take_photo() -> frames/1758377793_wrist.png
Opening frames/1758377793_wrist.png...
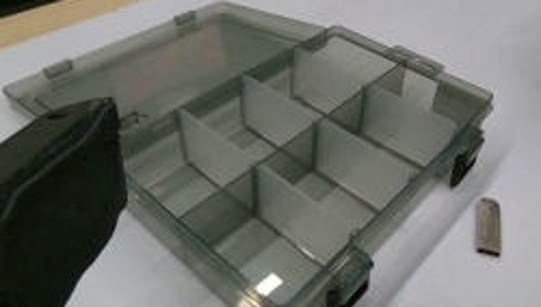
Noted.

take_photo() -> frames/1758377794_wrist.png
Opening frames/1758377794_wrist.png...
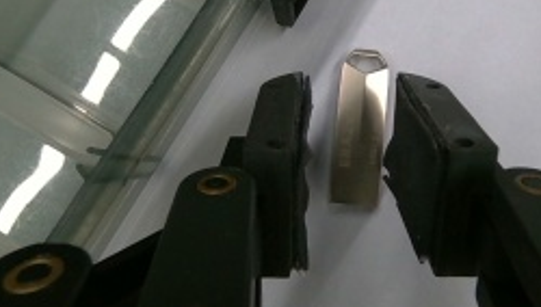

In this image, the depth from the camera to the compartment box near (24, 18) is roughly 120mm.
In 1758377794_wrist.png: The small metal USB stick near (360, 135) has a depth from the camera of 109mm.
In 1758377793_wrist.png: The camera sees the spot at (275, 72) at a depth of 321mm.
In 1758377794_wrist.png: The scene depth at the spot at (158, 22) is 119mm.
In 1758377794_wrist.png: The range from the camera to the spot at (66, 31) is 120mm.
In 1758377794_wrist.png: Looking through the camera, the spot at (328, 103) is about 117mm away.
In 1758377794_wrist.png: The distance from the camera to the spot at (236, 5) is 84mm.
